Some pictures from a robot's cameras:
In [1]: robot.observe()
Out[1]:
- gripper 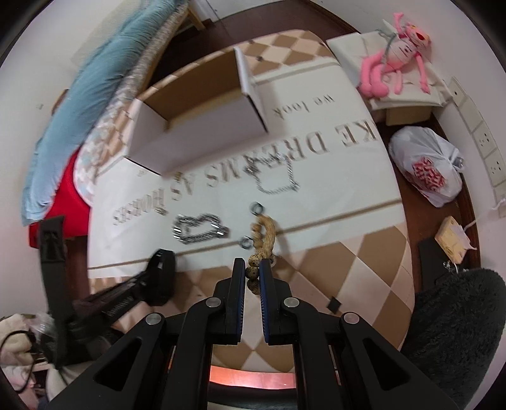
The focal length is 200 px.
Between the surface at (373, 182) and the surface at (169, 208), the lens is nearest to the surface at (373, 182).
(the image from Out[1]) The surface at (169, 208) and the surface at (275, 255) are 160 mm apart.
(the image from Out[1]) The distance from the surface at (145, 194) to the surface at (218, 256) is 172 mm.
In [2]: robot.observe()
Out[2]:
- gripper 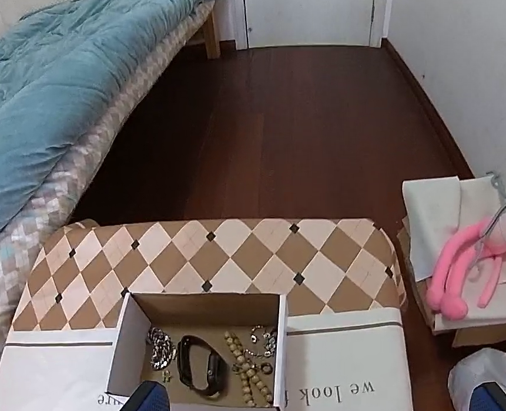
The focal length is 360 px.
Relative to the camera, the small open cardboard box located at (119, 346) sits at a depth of 350 mm.
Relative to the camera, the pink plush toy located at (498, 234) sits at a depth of 691 mm.
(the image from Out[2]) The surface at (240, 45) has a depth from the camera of 2262 mm.
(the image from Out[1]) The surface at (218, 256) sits 215 mm from the camera.
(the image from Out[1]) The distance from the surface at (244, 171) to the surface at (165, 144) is 109 mm.
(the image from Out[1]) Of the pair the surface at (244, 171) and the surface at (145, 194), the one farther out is the surface at (145, 194).
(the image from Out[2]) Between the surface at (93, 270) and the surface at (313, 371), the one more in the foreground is the surface at (313, 371).
